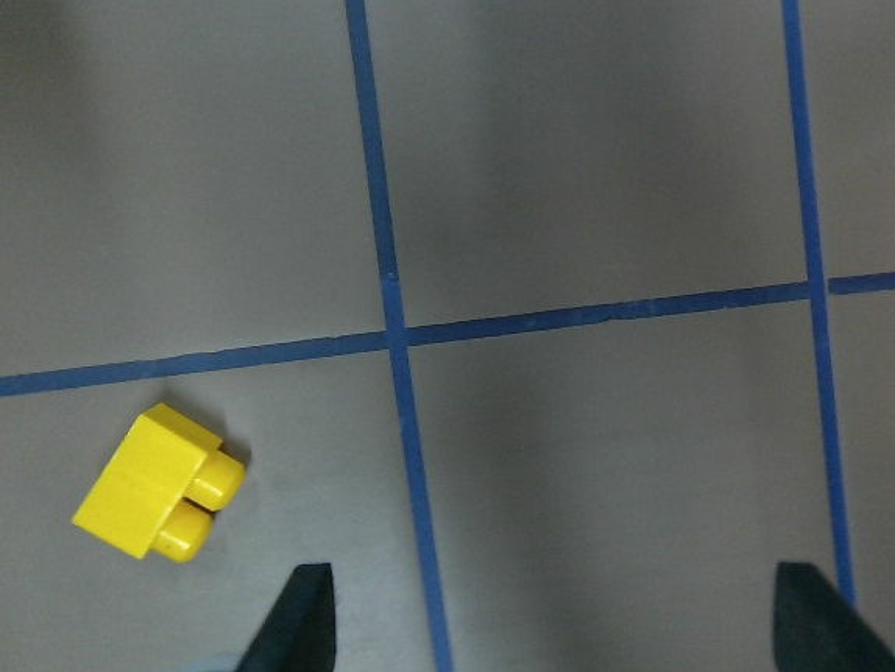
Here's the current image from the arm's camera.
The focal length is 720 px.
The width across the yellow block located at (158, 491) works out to 58 millimetres.
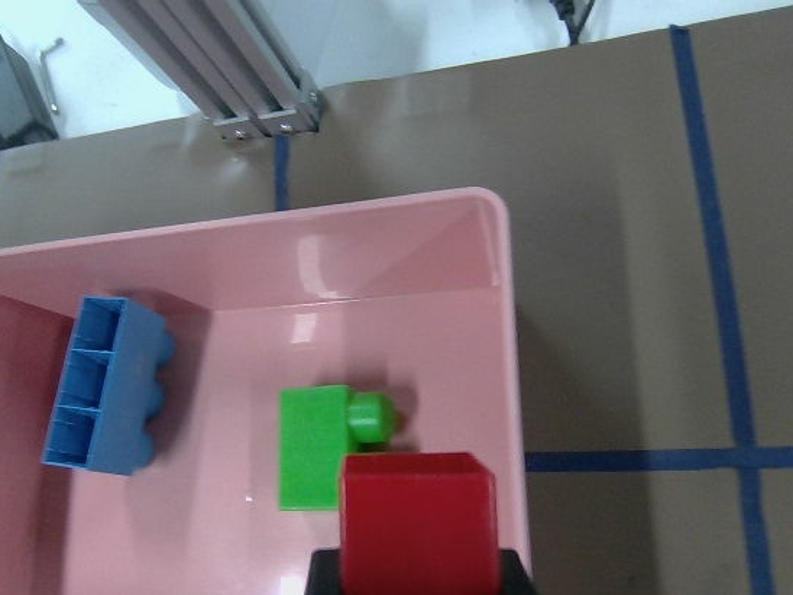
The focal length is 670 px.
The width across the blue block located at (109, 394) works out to 57 millimetres.
